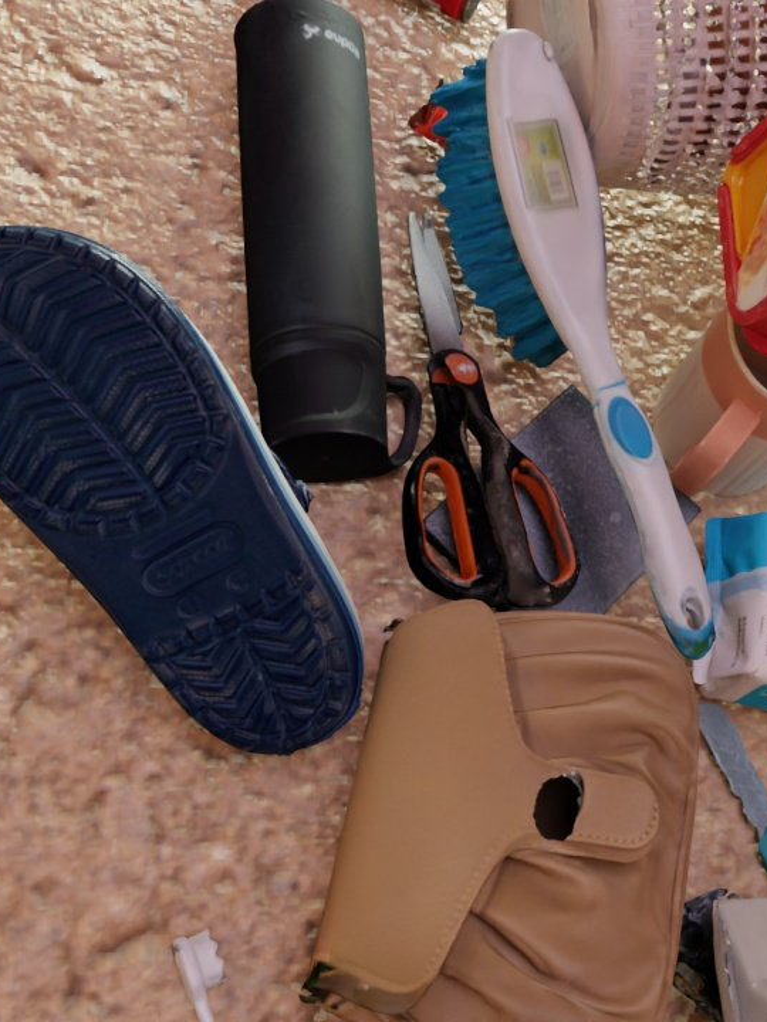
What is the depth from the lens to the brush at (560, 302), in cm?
62.9
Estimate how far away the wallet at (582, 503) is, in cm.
65.4
